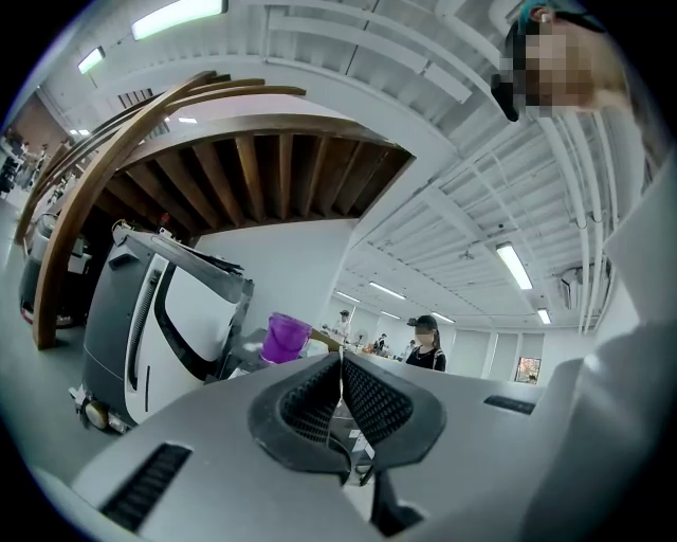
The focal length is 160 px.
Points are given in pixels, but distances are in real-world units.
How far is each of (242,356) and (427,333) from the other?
1.372 m

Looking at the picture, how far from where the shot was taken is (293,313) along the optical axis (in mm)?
1793

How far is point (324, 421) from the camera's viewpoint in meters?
0.073

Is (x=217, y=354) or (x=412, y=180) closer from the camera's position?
(x=217, y=354)

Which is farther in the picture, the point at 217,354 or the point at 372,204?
the point at 372,204

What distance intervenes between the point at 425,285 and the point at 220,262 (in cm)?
398.9

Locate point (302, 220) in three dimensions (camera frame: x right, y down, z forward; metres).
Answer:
(-0.461, -0.682, 1.977)

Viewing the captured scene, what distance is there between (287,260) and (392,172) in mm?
1522

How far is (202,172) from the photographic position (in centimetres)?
84.8

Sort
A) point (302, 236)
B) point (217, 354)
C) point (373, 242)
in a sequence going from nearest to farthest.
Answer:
point (217, 354) < point (302, 236) < point (373, 242)

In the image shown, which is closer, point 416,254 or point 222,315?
point 222,315

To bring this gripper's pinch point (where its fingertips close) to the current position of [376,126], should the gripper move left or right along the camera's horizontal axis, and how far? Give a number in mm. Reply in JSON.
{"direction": "right", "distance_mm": 271}

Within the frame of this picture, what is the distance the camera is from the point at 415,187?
51.04 inches

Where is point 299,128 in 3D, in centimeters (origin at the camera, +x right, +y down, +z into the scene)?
(-23.0, -88.4, 76.1)

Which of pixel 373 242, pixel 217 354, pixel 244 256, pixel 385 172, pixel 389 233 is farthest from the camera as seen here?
pixel 373 242

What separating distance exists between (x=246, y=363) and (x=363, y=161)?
5.398 feet

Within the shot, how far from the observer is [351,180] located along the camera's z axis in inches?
60.69

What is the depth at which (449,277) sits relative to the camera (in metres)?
2.954

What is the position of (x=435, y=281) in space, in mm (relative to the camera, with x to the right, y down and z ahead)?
(2223, 175, 3307)

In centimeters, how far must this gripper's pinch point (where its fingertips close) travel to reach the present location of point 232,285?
73.7

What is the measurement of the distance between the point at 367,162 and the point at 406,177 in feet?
1.234

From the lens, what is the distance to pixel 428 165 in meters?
1.035

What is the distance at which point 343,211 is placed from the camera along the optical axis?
2086 mm

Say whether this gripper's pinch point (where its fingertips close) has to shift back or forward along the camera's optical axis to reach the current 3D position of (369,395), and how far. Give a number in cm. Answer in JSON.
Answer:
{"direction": "back", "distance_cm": 4.0}

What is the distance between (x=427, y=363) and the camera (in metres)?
1.135

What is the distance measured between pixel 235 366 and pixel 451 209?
2.083 meters

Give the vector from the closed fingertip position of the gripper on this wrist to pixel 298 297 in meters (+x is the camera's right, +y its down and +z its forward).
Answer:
(-0.468, 0.238, 1.733)
